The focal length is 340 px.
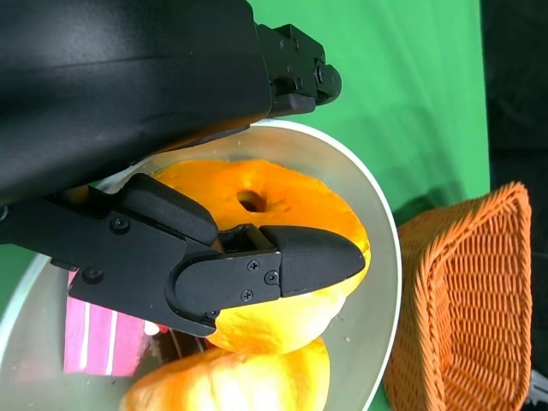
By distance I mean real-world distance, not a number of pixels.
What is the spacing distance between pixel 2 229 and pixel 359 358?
9.01 inches

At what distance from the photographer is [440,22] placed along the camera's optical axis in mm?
345

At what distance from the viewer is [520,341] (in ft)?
1.259

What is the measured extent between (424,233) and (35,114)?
0.950ft

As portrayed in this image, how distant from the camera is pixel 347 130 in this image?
0.955 feet

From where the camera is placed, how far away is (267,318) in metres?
0.149

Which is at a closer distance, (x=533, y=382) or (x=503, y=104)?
(x=503, y=104)

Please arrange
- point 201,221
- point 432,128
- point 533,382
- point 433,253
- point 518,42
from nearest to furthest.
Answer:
1. point 201,221
2. point 433,253
3. point 432,128
4. point 518,42
5. point 533,382

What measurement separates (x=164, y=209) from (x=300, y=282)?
5.8 centimetres

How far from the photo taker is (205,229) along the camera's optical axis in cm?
11.3

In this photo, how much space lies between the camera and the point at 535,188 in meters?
0.645

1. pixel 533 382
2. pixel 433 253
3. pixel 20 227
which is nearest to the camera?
pixel 20 227

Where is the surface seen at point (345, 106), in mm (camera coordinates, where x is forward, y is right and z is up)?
(286, 56, 85)

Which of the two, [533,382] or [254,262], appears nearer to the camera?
[254,262]

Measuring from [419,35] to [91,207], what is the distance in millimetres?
349

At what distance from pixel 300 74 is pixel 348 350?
19.5 centimetres

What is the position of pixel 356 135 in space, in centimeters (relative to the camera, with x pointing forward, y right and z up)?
(29.9, 6.9, 6.3)

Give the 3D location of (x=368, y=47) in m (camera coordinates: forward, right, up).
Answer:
(0.292, 0.078, 0.139)

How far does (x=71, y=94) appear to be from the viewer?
0.060m

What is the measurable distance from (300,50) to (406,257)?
19.5cm

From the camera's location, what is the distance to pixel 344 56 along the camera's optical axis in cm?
27.7

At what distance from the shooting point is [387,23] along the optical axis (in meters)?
0.301

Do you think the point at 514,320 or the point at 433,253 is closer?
the point at 433,253
